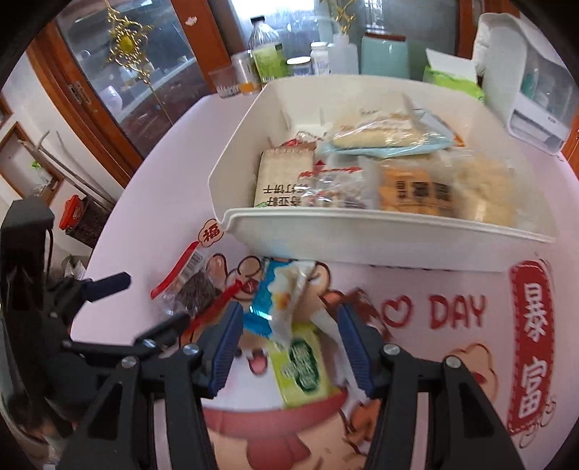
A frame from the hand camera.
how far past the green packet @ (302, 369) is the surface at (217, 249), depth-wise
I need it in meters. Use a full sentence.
How much farther the surface at (217, 249) is than the green packet @ (302, 369) from the camera: 0.087 metres.
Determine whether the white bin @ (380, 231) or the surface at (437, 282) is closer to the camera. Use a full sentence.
Depth-wise, of the white bin @ (380, 231) and the surface at (437, 282), the nearer is the white bin @ (380, 231).
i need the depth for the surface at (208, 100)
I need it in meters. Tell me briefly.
The camera depth at the surface at (208, 100) is 0.475 metres.
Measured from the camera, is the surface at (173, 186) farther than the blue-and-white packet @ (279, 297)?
yes
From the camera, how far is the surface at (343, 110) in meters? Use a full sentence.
The distance from the camera to the surface at (343, 110) is 0.270 metres.
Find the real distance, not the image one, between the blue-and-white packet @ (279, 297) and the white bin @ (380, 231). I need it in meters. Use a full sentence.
distance from the blue-and-white packet @ (279, 297) to the white bin @ (380, 231) is roughly 0.090 metres
